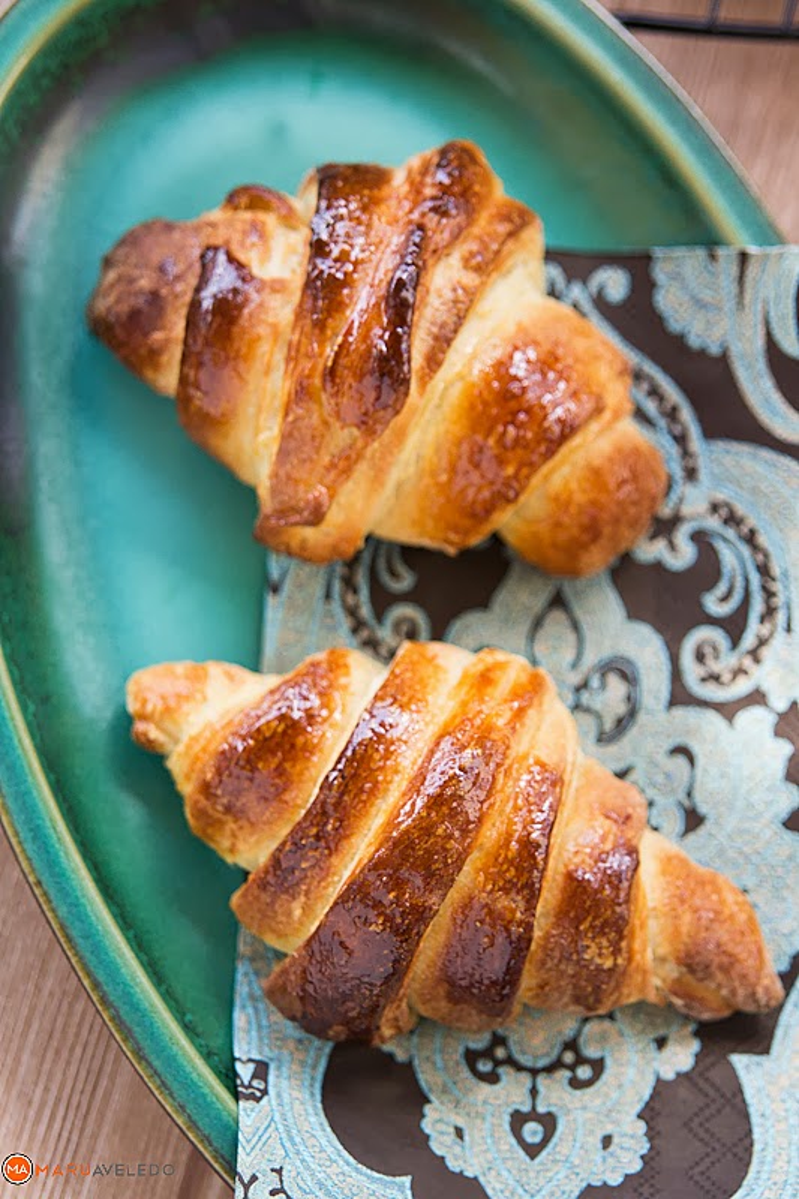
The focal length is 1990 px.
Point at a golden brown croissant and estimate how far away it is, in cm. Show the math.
Pixel: (438, 846)
Endpoints: (128, 702), (780, 994)
Span in the image = √((780 − 128)² + (994 − 702)²) = 714 px
Actual span ≈ 12.8 cm
Depth = focal length × actual span / span in the image = 1990 × 12.8 / 714 = 35.7 cm
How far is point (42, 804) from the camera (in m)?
0.36
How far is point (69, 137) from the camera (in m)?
0.39
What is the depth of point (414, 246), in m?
0.36
